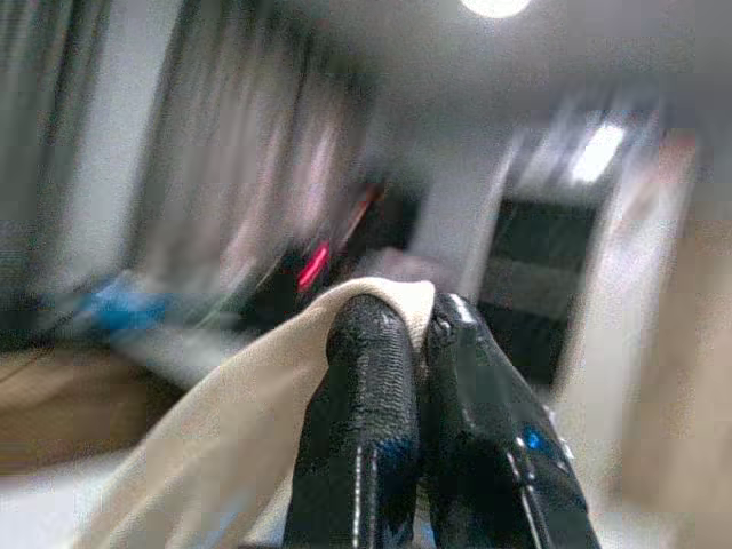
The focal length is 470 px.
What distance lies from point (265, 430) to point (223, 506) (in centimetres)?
1.7

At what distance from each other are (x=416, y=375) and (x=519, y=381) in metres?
0.018

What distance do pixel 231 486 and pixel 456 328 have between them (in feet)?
0.197

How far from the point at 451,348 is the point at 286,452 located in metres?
0.046

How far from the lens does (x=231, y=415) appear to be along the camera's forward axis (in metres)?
0.107

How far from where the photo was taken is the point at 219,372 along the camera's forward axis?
0.375 feet

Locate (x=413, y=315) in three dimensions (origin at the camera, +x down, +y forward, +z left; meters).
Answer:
(0.008, 0.086, -0.008)

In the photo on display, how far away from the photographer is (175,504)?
0.350ft

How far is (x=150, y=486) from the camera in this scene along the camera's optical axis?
0.118m

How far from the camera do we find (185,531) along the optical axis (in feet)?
0.333

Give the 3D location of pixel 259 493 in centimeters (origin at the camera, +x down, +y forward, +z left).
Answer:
(4.6, 9.6, 2.3)

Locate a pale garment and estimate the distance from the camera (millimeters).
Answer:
(205, 423), 110 millimeters

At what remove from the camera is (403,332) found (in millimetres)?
80

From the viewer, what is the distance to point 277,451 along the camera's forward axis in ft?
0.325

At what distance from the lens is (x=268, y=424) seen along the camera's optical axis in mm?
101
